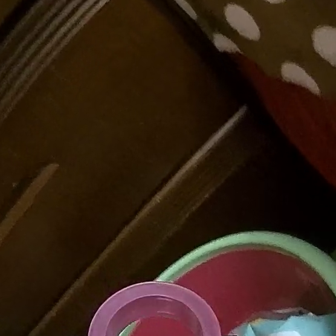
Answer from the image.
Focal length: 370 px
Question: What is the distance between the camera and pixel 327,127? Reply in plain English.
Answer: The camera is 22.9cm from pixel 327,127.

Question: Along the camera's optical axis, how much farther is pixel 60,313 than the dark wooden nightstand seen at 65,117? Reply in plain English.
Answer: 8.6cm.

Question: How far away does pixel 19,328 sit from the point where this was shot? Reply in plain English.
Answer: Close to 35.2cm.

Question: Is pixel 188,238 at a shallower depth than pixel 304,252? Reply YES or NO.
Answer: NO

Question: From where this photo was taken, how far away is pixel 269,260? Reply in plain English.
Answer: Maybe 29.0cm.

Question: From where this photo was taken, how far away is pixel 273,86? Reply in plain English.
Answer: That's 25.2cm.

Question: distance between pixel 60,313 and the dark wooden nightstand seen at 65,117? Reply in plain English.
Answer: Somewhere around 21.3cm.

